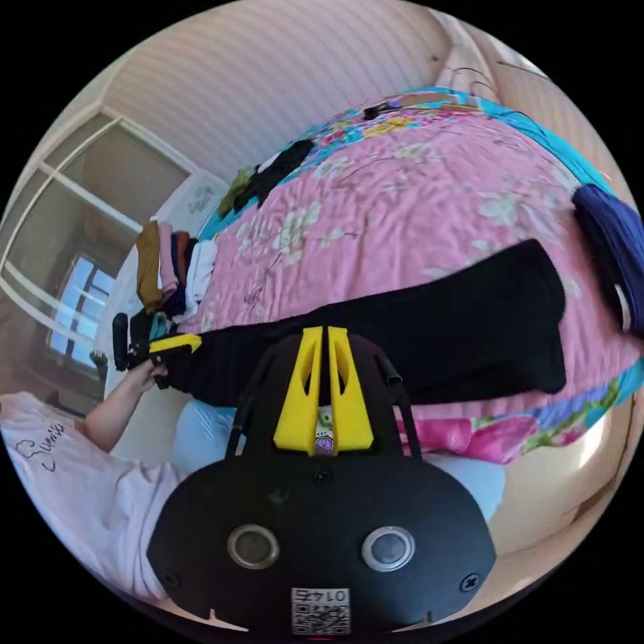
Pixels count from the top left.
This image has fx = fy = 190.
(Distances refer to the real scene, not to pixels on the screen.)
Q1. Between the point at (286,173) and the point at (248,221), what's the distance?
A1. 28.8 cm

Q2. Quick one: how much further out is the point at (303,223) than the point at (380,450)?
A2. 33.7 cm

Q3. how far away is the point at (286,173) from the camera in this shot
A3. 64.0 cm

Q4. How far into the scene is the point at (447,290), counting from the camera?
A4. 17.4 cm

